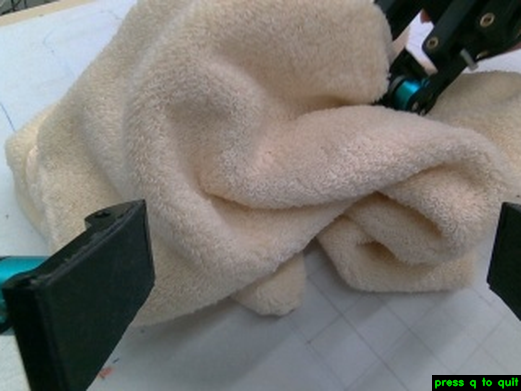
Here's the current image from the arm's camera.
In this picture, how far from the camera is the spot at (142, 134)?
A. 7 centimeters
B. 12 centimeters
B
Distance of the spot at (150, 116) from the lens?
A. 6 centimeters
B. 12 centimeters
B
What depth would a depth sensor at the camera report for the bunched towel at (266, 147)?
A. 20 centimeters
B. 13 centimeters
B
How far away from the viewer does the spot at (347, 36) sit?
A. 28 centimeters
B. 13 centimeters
B
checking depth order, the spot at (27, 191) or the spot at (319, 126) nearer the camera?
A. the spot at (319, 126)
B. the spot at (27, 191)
A
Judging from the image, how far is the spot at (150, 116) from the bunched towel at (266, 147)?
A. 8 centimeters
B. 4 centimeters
B
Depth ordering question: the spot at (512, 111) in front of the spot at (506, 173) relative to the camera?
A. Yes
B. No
B
